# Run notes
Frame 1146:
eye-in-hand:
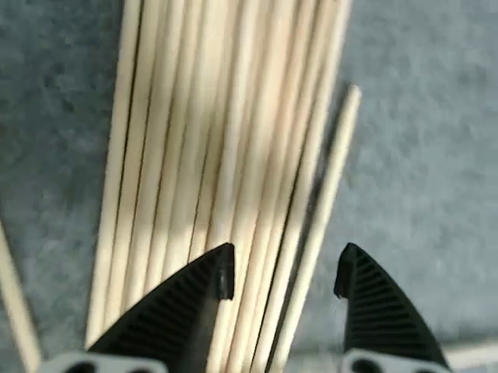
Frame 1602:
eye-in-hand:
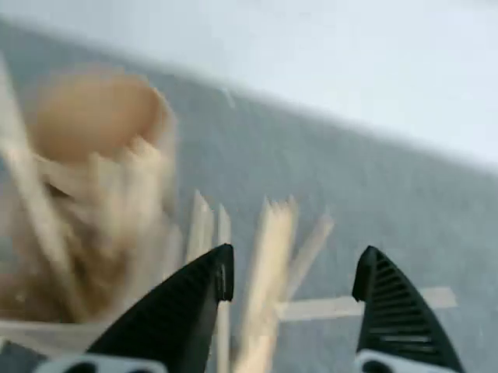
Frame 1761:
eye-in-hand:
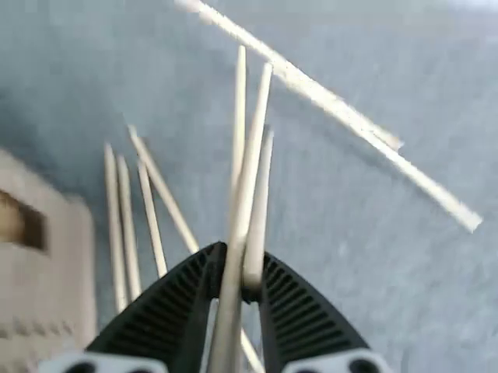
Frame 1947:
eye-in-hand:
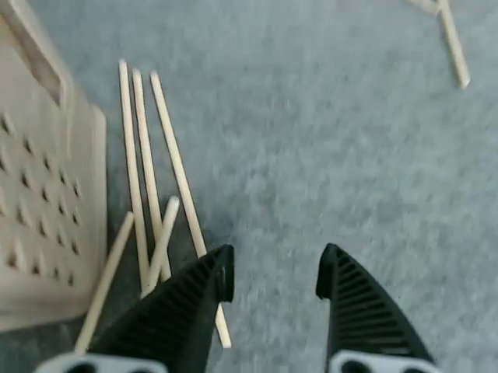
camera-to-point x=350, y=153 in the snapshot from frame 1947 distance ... 0.238 m
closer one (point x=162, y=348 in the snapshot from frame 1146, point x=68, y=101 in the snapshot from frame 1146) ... point x=162, y=348 in the snapshot from frame 1146
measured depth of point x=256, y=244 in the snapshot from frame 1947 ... 0.209 m
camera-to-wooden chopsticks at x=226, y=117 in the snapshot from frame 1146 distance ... 0.137 m
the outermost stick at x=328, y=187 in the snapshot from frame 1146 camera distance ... 0.144 m
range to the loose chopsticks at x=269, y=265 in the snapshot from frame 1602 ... 0.341 m
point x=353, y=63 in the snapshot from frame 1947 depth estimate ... 0.272 m
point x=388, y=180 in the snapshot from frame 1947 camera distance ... 0.230 m
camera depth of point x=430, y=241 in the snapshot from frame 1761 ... 0.256 m
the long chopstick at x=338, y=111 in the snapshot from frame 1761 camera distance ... 0.282 m
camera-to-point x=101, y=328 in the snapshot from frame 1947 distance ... 0.188 m
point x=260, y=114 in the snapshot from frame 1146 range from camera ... 0.137 m
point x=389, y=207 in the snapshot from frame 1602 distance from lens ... 0.409 m
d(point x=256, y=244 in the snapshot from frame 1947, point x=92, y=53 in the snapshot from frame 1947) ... 0.195 m
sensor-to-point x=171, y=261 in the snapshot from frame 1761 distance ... 0.240 m
